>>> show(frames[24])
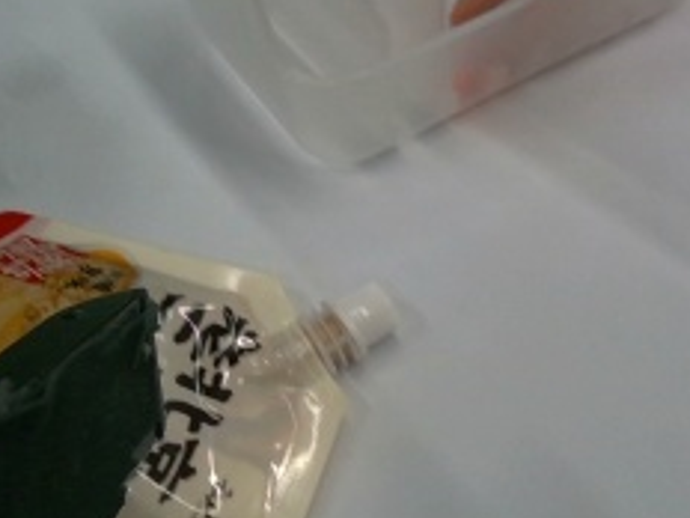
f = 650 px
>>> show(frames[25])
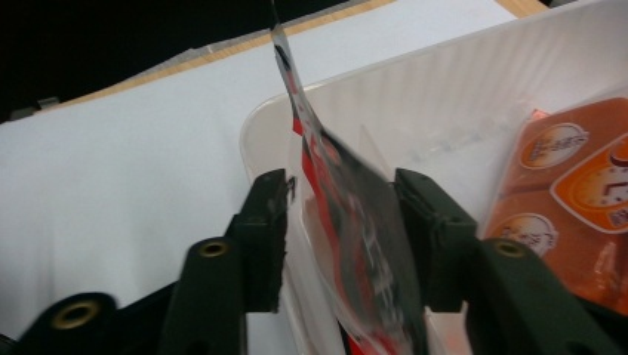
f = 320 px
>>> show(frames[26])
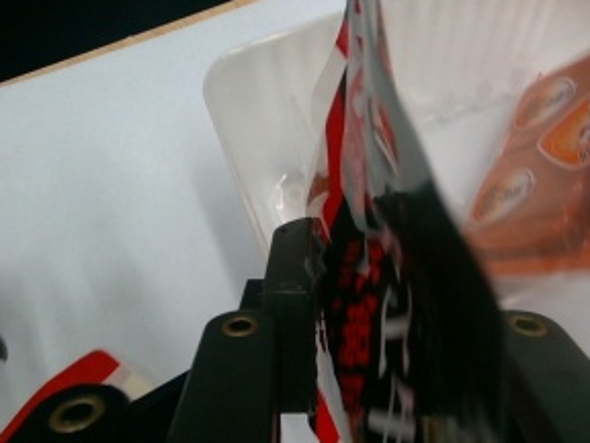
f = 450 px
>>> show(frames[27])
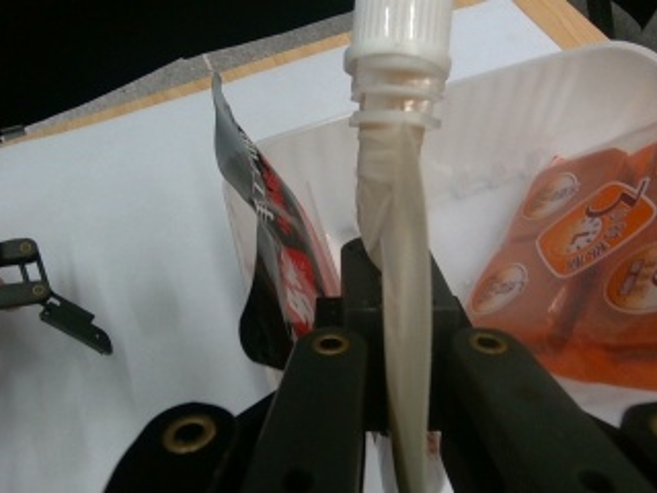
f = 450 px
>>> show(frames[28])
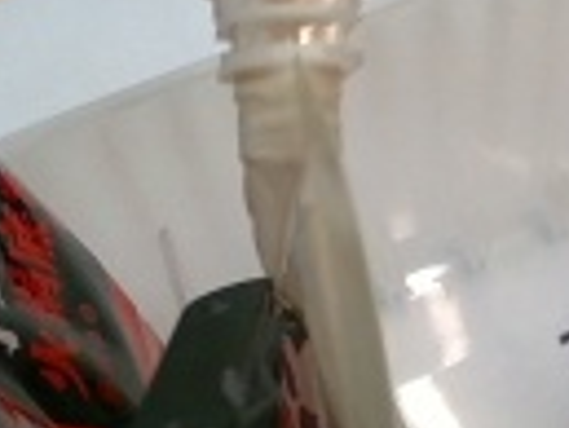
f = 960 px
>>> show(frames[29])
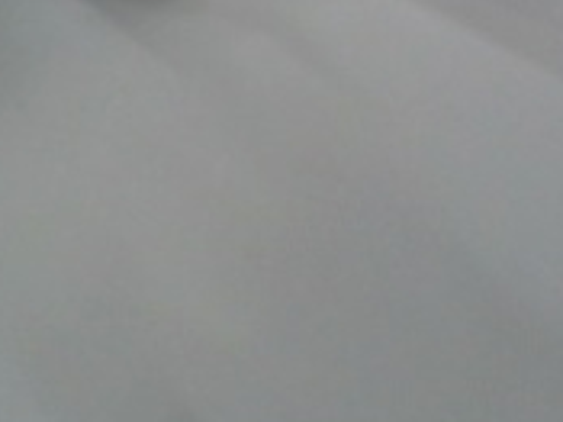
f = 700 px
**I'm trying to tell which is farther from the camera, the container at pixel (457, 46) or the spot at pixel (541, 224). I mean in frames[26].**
The container at pixel (457, 46) sits farther back.

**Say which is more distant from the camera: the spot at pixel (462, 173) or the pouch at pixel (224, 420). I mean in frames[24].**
The spot at pixel (462, 173), by depth.

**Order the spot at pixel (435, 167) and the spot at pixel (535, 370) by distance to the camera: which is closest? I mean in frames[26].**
The spot at pixel (535, 370), it seems.

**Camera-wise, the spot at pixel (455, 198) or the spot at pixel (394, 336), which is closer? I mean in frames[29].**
The spot at pixel (394, 336) is closer to the camera.

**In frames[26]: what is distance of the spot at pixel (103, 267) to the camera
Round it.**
Somewhere near 26 cm.

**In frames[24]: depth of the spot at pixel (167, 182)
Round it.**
The spot at pixel (167, 182) sits about 26 cm away.

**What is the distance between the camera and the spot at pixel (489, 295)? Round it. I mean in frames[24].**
Roughly 21 cm.

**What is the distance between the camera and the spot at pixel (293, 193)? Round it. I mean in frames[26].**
Its depth is about 27 cm.

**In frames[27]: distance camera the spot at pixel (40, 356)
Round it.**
The camera is 28 cm from the spot at pixel (40, 356).

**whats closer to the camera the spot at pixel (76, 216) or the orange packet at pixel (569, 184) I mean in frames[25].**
the orange packet at pixel (569, 184)

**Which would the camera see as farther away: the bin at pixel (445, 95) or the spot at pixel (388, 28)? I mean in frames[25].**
The spot at pixel (388, 28) sits farther back.

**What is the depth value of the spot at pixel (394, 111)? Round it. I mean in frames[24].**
The spot at pixel (394, 111) sits about 24 cm away.

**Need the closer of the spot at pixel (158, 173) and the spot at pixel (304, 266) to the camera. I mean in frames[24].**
That would be the spot at pixel (304, 266).

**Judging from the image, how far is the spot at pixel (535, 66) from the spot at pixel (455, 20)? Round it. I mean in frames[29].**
Around 4 cm.

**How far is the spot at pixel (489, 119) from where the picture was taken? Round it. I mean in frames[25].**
Maybe 24 cm.

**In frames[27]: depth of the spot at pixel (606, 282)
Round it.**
Depth: 17 cm.

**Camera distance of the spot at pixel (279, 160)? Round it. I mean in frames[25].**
The spot at pixel (279, 160) sits about 18 cm away.

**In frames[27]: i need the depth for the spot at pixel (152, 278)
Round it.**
30 cm.

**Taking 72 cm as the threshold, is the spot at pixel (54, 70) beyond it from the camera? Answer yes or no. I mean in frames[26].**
No

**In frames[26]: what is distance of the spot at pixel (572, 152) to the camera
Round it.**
That's 19 cm.

